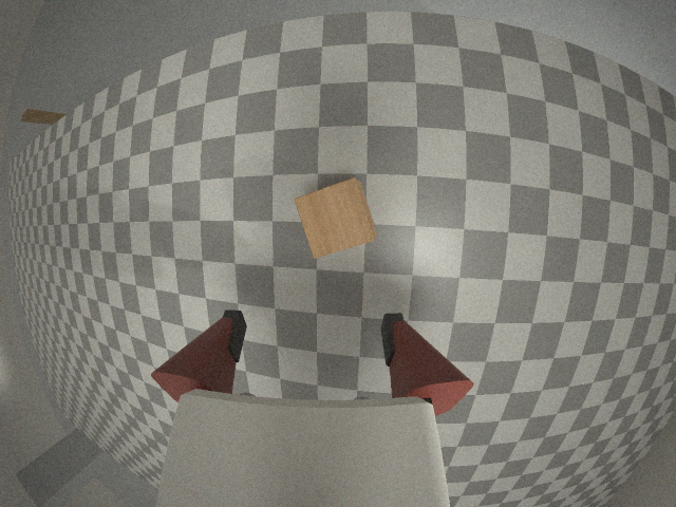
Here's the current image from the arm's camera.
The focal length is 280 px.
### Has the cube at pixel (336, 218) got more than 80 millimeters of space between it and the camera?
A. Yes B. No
A

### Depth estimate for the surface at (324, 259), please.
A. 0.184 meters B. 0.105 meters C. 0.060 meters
A

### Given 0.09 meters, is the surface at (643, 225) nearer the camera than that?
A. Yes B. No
B

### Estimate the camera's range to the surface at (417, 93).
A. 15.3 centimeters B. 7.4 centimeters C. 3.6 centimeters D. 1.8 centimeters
A

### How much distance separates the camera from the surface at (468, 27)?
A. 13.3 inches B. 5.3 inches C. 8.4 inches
B

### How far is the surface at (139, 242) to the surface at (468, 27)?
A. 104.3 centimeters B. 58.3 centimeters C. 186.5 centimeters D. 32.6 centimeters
D

